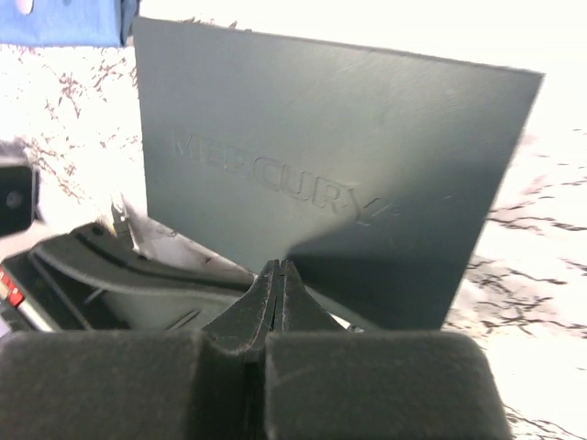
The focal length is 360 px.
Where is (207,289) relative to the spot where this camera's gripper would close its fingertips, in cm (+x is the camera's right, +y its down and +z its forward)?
(-3.9, 1.5, 3.5)

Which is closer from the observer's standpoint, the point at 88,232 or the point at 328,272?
the point at 328,272

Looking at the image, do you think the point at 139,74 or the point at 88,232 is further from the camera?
the point at 88,232

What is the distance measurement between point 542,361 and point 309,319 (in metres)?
0.103

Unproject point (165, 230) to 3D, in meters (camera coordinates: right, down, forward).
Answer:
(-0.087, 0.006, 0.240)

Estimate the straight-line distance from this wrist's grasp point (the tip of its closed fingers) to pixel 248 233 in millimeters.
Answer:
23

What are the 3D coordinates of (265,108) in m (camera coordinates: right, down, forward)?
(-0.011, -0.041, 0.130)

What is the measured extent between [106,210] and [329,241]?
0.213 m

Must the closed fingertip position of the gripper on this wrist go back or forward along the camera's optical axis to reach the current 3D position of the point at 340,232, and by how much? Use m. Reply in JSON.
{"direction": "back", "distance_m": 0.018}

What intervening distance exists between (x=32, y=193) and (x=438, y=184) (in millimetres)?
219

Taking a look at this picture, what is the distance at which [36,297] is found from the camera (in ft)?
0.553

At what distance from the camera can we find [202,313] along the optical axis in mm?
185

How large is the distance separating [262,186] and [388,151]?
0.054 m

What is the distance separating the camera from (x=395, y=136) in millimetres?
108

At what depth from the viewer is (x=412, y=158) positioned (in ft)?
0.351

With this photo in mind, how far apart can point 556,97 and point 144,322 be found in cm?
19.8

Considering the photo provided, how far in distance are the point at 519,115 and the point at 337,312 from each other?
0.093 meters

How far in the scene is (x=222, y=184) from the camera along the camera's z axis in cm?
15.7

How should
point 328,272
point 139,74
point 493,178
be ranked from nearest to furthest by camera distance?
point 493,178
point 328,272
point 139,74

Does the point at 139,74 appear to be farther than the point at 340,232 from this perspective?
Yes

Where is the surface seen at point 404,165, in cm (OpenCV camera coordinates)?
(3.3, -1.7, 10.9)

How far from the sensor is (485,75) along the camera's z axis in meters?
0.090

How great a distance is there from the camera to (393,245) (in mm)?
121

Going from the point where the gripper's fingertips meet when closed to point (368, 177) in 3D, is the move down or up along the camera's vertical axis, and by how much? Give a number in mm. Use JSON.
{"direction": "up", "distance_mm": 34}

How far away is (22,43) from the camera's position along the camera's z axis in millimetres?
238

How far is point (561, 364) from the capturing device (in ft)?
0.419

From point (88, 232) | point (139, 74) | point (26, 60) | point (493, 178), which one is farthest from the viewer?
point (26, 60)
